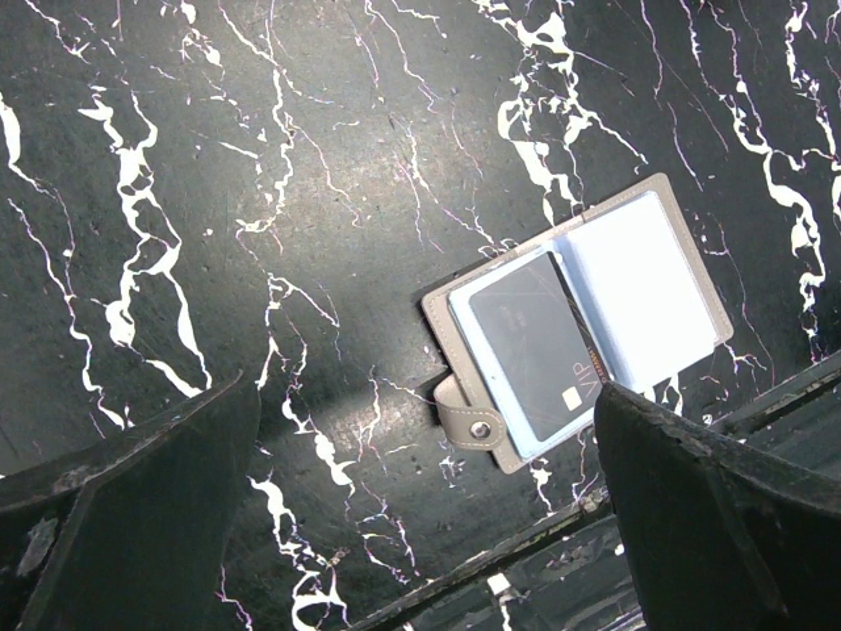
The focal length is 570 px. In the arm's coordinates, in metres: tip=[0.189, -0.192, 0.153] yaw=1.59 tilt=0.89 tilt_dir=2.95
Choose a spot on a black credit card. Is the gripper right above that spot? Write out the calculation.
Black credit card: pixel (524, 308)
Where the gripper would land: (357, 353)
Offset right in the picture ≈ 0.083 m
Offset up in the picture ≈ 0.022 m
Picture right, in the arm's axes = (cos(yaw), sin(yaw)) = (cos(1.59), sin(1.59)) = (-0.019, 1.000)
Picture up, in the arm's axes = (-sin(yaw), cos(yaw)) = (-1.000, -0.019)
Move = offset right · picture right + offset up · picture up = 0.083 · (-0.019, 1.000) + 0.022 · (-1.000, -0.019) = (-0.024, 0.083) m
Target = tip + move = (0.189, -0.192) + (-0.024, 0.083) = (0.165, -0.109) m
Length of the move = √((-0.024)² + 0.083²) = 0.086 m
Lined up (within 0.02 m)? 0.086 ≥ 0.02, so no
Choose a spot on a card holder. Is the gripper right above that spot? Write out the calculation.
Card holder: pixel (475, 423)
Where the gripper would land: (357, 353)
Offset right in the picture ≈ 0.056 m
Offset up in the picture ≈ -0.035 m
Picture right, in the arm's axes = (cos(yaw), sin(yaw)) = (cos(1.59), sin(1.59)) = (-0.019, 1.000)
Picture up, in the arm's axes = (-sin(yaw), cos(yaw)) = (-1.000, -0.019)
Move = offset right · picture right + offset up · picture up = 0.056 · (-0.019, 1.000) + (-0.035) · (-1.000, -0.019) = (0.034, 0.057) m
Target = tip + move = (0.189, -0.192) + (0.034, 0.057) = (0.223, -0.135) m
Length of the move = √(0.034² + 0.057²) = 0.066 m
Lined up (within 0.02 m)? 0.066 ≥ 0.02, so no
